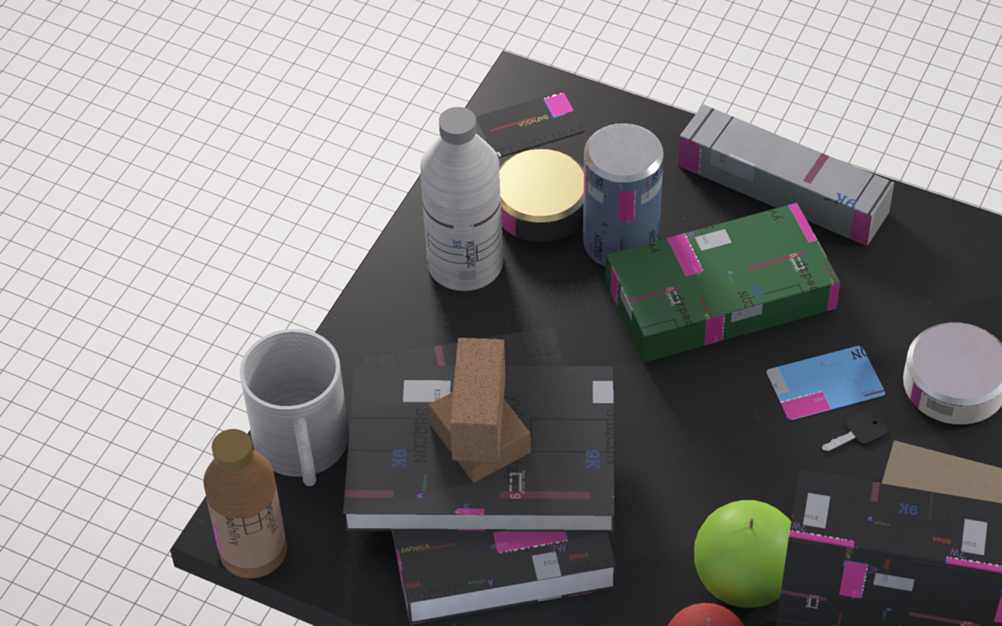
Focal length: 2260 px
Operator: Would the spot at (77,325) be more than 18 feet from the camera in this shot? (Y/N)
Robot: N.
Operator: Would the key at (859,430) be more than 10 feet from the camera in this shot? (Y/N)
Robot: N.
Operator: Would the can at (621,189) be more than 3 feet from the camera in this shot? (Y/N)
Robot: Y.
